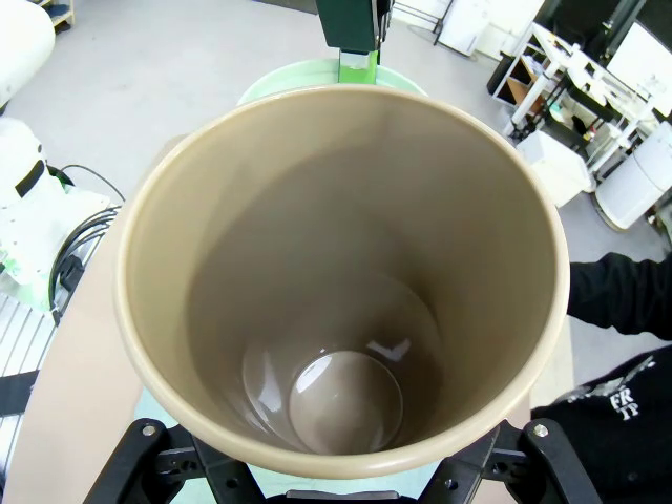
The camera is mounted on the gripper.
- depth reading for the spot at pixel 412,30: 115.8 inches
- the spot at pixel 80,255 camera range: 20.0 inches
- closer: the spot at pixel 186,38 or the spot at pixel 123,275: the spot at pixel 123,275
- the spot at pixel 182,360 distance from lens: 3.4 inches
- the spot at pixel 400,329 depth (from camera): 6.3 inches
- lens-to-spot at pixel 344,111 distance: 4.0 inches
